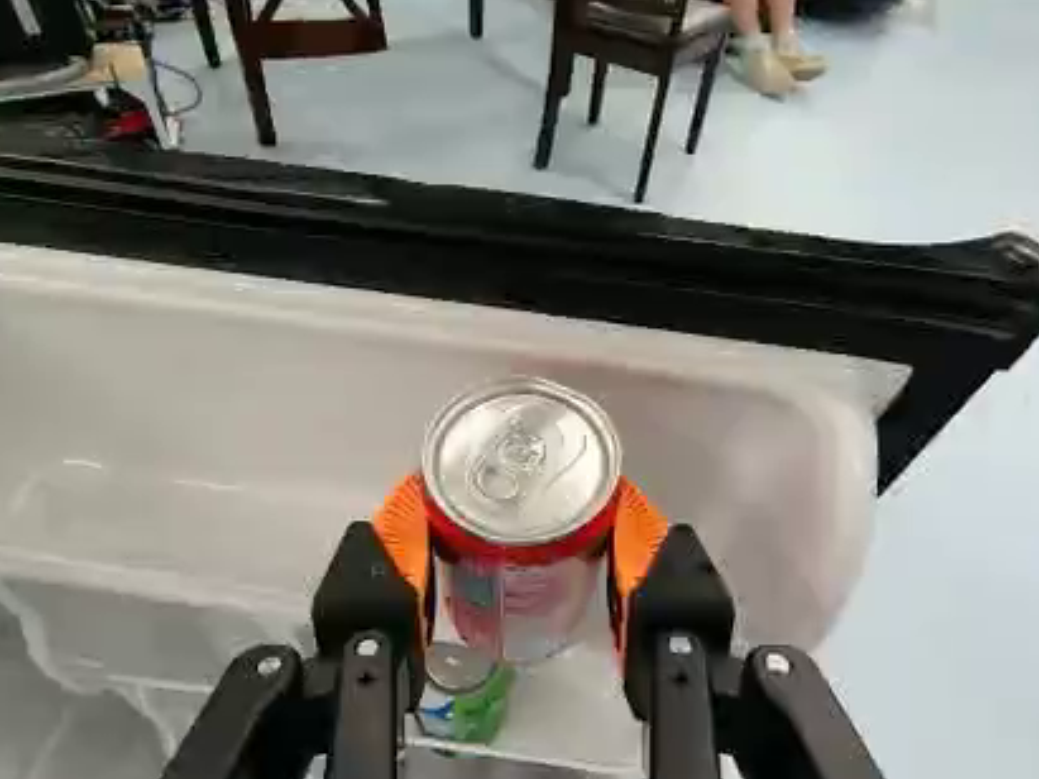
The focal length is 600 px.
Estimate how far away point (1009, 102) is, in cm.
271.6
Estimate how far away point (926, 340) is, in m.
0.203
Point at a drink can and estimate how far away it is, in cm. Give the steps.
Location: (519, 451)
Opposite edges: (428, 519), (610, 519)
Apparent size = 610 − 428 = 182 px
True size ≈ 4.8 cm
Depth = focal length × true size ÷ apparent size = 600 × 4.8 ÷ 182 = 15.8 cm
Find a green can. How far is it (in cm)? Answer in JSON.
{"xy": [468, 684], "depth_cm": 33.3}
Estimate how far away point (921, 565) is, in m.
1.030
